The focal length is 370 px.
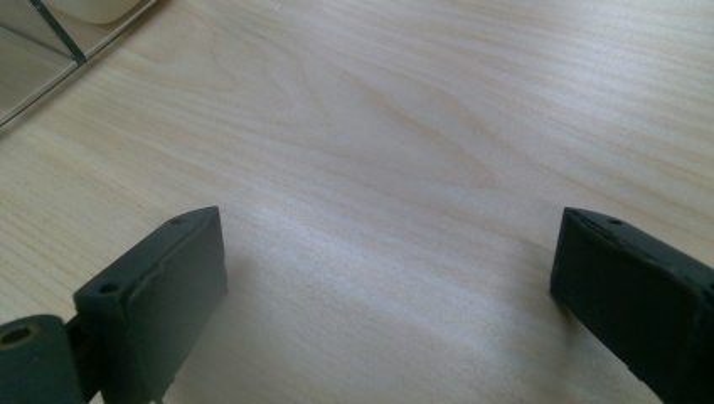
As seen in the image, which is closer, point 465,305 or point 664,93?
point 465,305

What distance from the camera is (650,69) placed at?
14.8cm

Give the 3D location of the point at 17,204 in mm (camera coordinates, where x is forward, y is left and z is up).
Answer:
(141, 132, -1)

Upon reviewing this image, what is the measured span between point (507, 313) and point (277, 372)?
0.234 feet

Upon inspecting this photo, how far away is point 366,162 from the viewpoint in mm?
136

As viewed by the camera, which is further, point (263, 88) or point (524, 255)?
point (263, 88)

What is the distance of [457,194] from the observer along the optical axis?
0.421 feet

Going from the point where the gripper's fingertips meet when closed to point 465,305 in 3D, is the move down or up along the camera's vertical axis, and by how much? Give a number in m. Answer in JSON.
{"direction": "down", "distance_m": 0.025}

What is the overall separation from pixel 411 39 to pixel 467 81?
0.110ft

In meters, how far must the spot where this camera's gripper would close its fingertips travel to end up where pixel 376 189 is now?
0.022

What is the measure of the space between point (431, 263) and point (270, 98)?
9.4 centimetres

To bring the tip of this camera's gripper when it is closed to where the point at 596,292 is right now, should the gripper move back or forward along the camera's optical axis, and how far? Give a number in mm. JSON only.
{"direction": "back", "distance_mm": 35}

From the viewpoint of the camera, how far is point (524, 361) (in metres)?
0.105

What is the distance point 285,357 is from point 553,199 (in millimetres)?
102

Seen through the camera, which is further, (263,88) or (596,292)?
(263,88)

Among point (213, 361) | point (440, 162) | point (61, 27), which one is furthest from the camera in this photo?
point (61, 27)

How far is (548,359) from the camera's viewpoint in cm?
10.4

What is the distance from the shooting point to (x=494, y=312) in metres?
0.111

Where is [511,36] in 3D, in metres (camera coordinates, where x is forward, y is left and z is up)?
(0.161, -0.068, 0.073)

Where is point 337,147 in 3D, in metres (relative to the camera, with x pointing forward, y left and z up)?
(0.140, 0.007, 0.021)

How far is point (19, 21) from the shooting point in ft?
0.595

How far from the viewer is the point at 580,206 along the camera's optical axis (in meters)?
0.123

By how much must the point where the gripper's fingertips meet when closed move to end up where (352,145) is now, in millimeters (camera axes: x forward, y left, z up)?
(28, 10, 28)

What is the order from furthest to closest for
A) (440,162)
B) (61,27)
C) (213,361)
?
(61,27)
(440,162)
(213,361)

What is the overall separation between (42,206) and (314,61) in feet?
0.402

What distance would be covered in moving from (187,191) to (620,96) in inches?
6.76

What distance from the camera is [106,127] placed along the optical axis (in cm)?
15.5
